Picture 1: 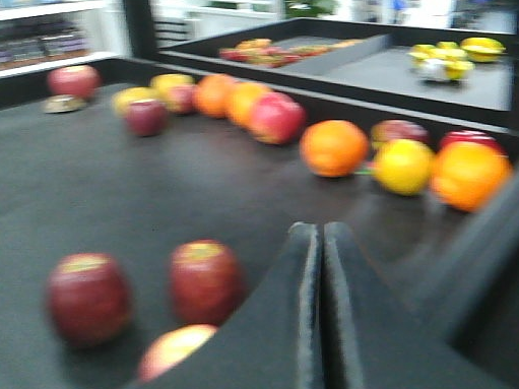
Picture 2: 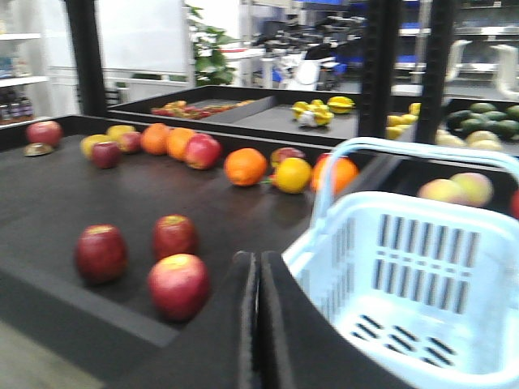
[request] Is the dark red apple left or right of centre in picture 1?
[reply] left
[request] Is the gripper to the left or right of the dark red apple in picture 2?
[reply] right
